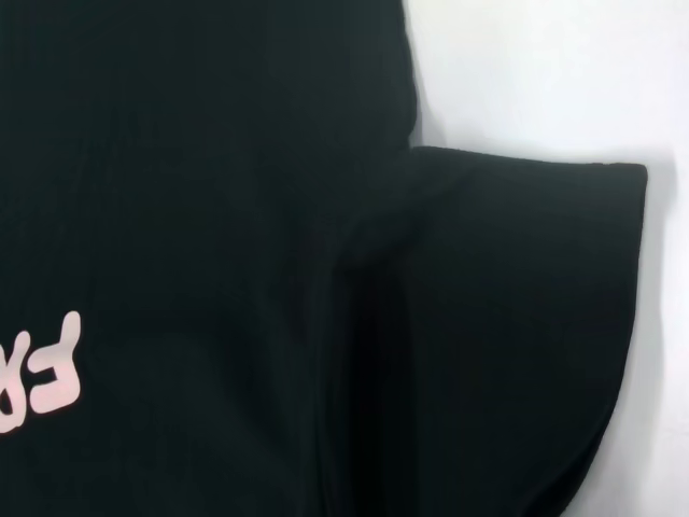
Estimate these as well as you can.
Which is nearer to us in this shot, the spot at pixel 314,442 or the spot at pixel 255,193? Tell me briefly. The spot at pixel 314,442 is in front.
Which is nearer to us in this shot, the spot at pixel 110,397 or the sleeve at 507,322? Tell me briefly. The sleeve at 507,322 is in front.
what's the real distance the sleeve at 507,322 to the spot at pixel 515,344
Tell me briefly. Close to 0.8cm.
What's the camera depth reading for the spot at pixel 615,186? Tell me briefly. The camera is 21.2cm from the spot at pixel 615,186.
Measure the spot at pixel 314,442 to the spot at pixel 431,233, straight line. Tell me briefly. Approximately 8.7cm.
distance from the spot at pixel 255,193 to the spot at pixel 391,447? Tell me briefly. approx 12.4cm
How far is the spot at pixel 431,233 from me, looking through this camera? Tell me briefly. That's 23.9cm.
